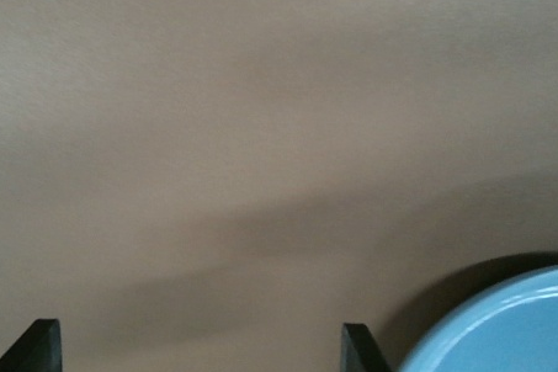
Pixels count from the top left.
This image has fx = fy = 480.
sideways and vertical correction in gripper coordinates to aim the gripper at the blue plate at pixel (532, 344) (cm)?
15.9 cm to the right and 3.2 cm down
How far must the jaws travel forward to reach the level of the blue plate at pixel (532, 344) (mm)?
67 mm
